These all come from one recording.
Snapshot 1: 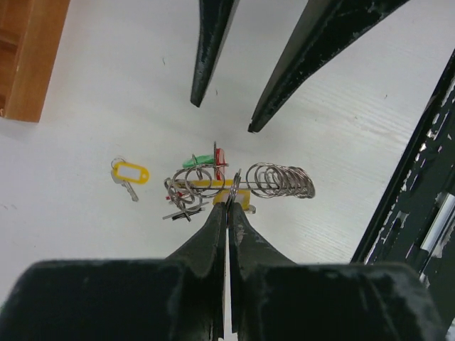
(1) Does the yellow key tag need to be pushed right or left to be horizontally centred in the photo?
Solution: right
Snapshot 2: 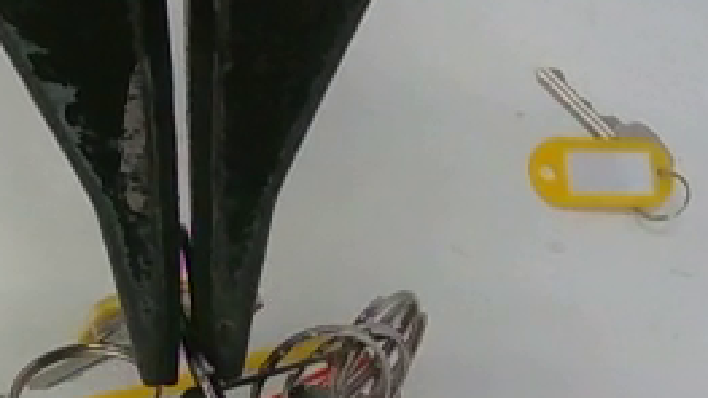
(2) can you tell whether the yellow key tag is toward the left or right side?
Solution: right
